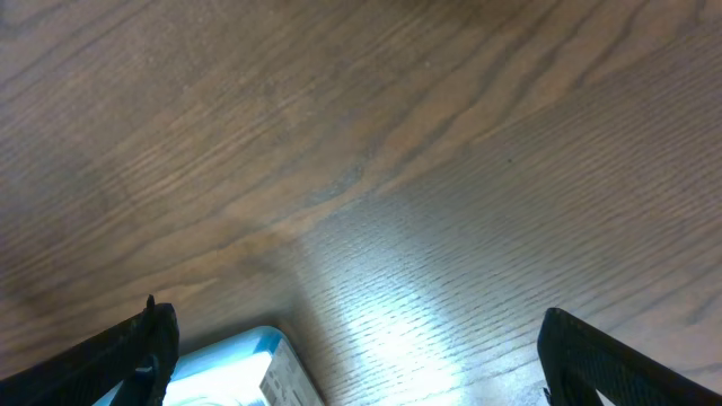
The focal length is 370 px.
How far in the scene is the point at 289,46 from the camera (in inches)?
9.70

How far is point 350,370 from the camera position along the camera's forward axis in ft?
0.953

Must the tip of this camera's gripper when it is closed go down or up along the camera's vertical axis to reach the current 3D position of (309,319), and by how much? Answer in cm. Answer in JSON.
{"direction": "down", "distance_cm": 5.8}

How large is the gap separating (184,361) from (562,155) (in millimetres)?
327

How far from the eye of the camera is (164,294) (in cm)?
29.9

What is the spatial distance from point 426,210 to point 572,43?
0.138 metres

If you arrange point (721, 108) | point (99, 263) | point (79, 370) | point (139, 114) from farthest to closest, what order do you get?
point (99, 263), point (139, 114), point (721, 108), point (79, 370)

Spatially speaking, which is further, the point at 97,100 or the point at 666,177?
the point at 97,100

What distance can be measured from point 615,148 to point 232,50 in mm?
262

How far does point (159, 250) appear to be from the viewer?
0.955 feet

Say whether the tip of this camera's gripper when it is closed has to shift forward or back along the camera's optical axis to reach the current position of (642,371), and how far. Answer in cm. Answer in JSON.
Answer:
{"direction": "back", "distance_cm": 3.2}

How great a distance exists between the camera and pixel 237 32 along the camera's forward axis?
9.80 inches

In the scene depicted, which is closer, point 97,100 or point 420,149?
point 420,149

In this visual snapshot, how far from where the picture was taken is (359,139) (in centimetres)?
25.3

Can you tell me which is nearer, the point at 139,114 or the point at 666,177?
the point at 666,177

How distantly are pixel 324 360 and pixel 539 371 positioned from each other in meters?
0.164

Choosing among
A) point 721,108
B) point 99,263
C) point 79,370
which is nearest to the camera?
point 79,370

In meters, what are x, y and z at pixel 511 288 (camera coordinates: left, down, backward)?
(-0.110, 0.062, -0.260)

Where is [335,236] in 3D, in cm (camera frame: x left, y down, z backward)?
(1.6, 2.6, -27.0)

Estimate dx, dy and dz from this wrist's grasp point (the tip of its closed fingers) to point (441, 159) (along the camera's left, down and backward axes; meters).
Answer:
(-0.057, -0.063, -0.154)

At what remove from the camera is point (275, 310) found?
28.8 centimetres

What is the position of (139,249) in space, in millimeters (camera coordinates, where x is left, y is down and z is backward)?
(176, 39, -293)

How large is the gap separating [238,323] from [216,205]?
98mm

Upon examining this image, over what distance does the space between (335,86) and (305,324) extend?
18.1 centimetres

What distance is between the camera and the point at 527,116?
0.774 feet

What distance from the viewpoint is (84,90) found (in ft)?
0.892

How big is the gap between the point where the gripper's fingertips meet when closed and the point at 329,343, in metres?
0.209
